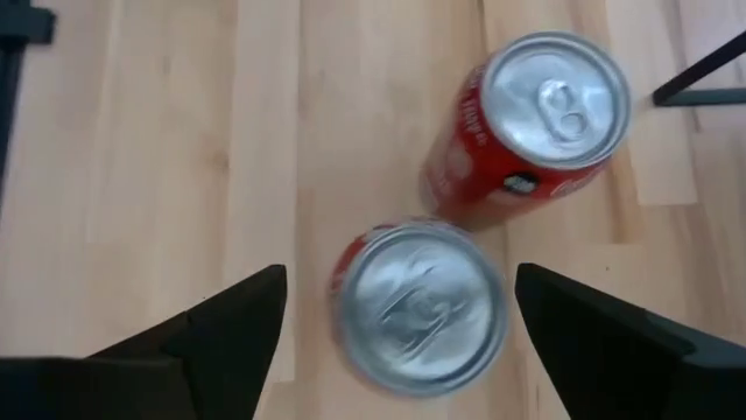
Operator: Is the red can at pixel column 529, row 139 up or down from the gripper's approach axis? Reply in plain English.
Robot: To aim directly at the red can at pixel column 529, row 139, the end effector must shift, in its own frame, up.
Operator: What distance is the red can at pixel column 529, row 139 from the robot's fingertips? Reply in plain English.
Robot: Estimated at 6.9 centimeters.
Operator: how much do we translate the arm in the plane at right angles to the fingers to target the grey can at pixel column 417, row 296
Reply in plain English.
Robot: 0.4 centimeters to the right and 1.3 centimeters down to line up with the grey can at pixel column 417, row 296.
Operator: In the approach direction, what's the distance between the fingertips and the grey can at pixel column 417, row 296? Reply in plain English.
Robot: Looks like 0.9 centimeters.
